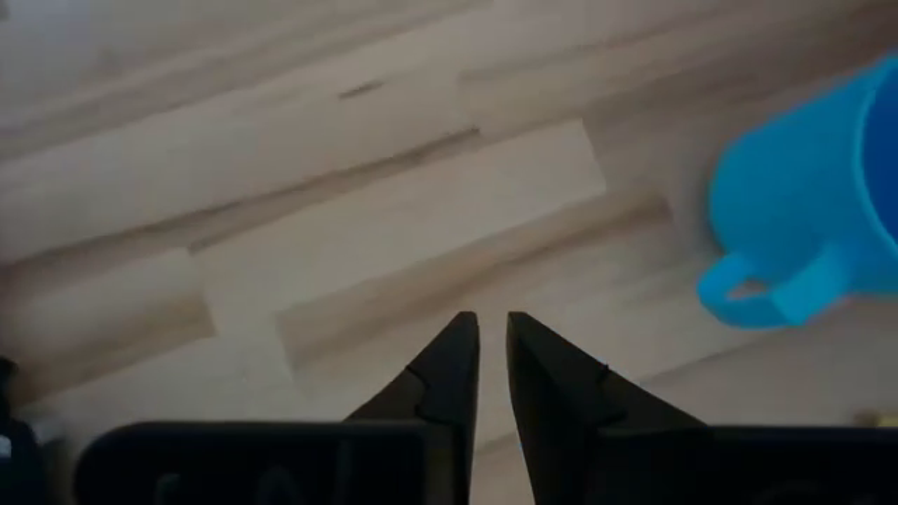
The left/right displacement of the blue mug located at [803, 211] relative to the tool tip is 4.6 inches right.
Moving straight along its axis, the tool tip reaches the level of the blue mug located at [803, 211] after 2.5 inches.
